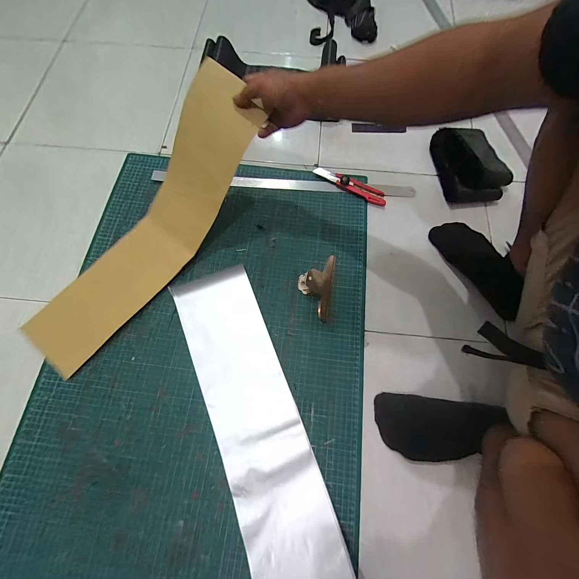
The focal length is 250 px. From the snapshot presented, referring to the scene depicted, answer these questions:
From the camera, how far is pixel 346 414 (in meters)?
0.46

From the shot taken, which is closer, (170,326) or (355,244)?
(170,326)

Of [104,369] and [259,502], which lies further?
[104,369]

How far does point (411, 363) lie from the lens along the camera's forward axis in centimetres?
48.1

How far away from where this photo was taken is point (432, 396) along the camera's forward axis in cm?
44.9

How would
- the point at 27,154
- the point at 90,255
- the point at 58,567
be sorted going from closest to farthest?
1. the point at 58,567
2. the point at 90,255
3. the point at 27,154

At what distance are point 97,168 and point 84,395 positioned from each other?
20.34 inches

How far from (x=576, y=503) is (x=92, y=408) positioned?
2.007 feet

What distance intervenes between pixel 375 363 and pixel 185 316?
14.97 inches

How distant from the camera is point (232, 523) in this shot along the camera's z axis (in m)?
0.40

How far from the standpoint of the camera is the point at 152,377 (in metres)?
0.47

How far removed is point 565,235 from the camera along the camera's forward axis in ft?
0.97

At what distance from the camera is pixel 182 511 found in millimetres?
402

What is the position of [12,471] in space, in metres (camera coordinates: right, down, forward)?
(-0.466, 0.306, 0.425)

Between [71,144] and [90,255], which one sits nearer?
[90,255]

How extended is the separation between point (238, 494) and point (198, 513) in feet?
0.22

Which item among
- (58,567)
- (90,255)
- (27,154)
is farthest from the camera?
(27,154)

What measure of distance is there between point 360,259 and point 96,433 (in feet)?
1.94

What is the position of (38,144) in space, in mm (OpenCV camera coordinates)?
(-627, -362, 632)

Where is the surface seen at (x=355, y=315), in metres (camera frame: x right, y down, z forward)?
(0.133, 0.053, 0.513)

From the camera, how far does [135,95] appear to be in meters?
0.64

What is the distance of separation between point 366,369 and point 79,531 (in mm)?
531

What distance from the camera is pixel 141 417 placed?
44.5cm
